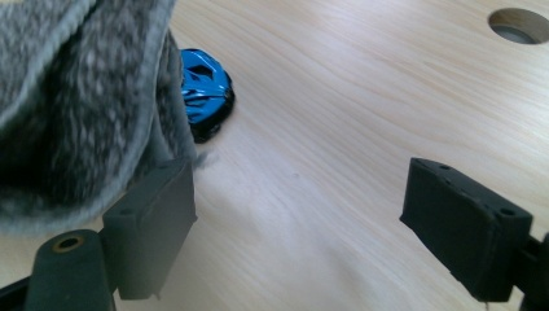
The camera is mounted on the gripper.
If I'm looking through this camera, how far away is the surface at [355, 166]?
About 17.9 centimeters

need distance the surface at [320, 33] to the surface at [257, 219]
About 17.3 centimeters

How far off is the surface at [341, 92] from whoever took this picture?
About 21.0 centimeters

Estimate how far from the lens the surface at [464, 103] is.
About 20.0 centimeters

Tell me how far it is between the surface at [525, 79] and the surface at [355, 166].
About 15.2 centimeters

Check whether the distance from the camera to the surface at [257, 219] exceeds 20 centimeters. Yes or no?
No

